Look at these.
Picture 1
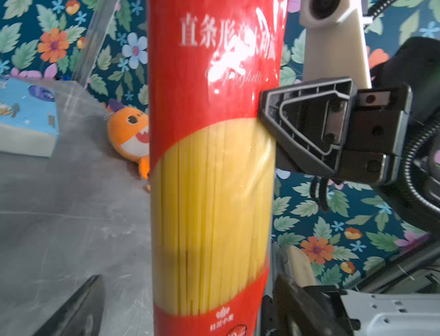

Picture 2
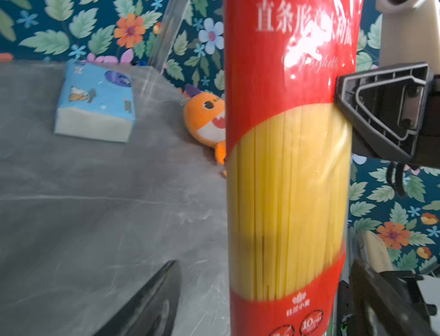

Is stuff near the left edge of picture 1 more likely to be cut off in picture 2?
no

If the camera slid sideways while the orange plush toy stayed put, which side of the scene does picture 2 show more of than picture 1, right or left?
left

